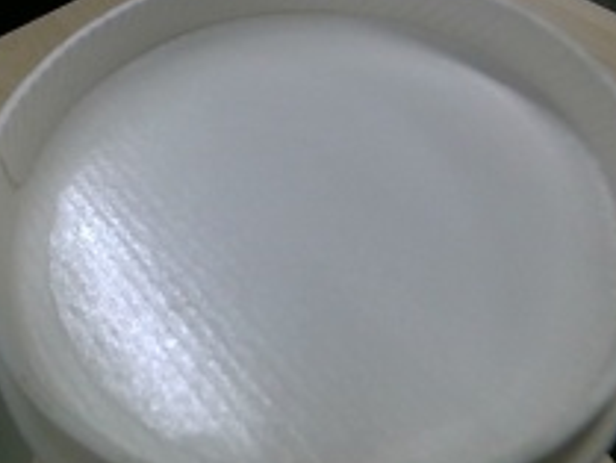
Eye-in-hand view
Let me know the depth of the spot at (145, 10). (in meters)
About 0.088 m.
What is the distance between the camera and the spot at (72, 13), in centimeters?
About 50.3 cm.
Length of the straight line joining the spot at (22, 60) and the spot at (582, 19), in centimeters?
About 41.9 cm.
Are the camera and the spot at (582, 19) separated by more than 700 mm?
No.
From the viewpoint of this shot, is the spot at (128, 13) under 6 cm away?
No.
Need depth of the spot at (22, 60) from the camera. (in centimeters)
About 47.2 cm.
